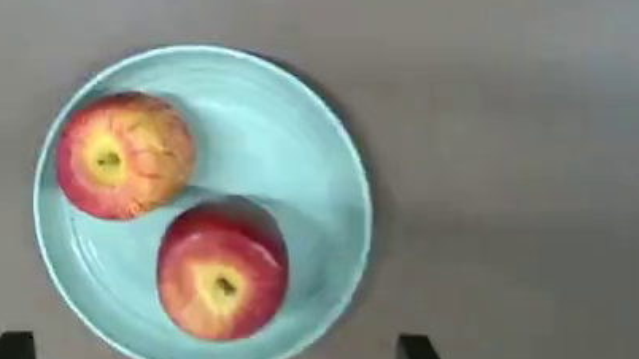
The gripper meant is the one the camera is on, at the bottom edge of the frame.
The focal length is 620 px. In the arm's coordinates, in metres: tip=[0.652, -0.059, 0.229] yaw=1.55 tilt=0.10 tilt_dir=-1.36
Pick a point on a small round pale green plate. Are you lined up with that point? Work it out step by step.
Small round pale green plate: pixel (272, 143)
Where the gripper would land: (280, 175)
Gap right in the image ≈ -0.004 m
Gap up in the image ≈ 0.019 m
Image right, in the arm's axes = (cos(yaw), sin(yaw)) = (cos(1.55), sin(1.55)) = (0.021, 1.000)
Image up, in the arm's axes = (-sin(yaw), cos(yaw)) = (-1.000, 0.021)
Move = gap right × image right + gap up × image up = -0.004 × (0.021, 1.000) + 0.019 × (-1.000, 0.021) = (-0.019, -0.004) m
Goal = tip + move = (0.652, -0.059) + (-0.019, -0.004) = (0.633, -0.063) m
Distance to move = √((-0.019)² + (-0.004)²) = 0.019 m
Lined up (within 0.02 m)? 0.019 < 0.02, so yes
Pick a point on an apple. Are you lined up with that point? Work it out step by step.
Apple: pixel (127, 151)
Where the gripper would land: (280, 175)
Gap right in the image ≈ -0.076 m
Gap up in the image ≈ 0.021 m
Image right, in the arm's axes = (cos(yaw), sin(yaw)) = (cos(1.55), sin(1.55)) = (0.021, 1.000)
Image up, in the arm's axes = (-sin(yaw), cos(yaw)) = (-1.000, 0.021)
Move = gap right × image right + gap up × image up = -0.076 × (0.021, 1.000) + 0.021 × (-1.000, 0.021) = (-0.023, -0.076) m
Goal = tip + move = (0.652, -0.059) + (-0.023, -0.076) = (0.629, -0.135) m
Distance to move = √((-0.023)² + (-0.076)²) = 0.079 m
Lined up (within 0.02 m)? 0.079 ≥ 0.02, so no
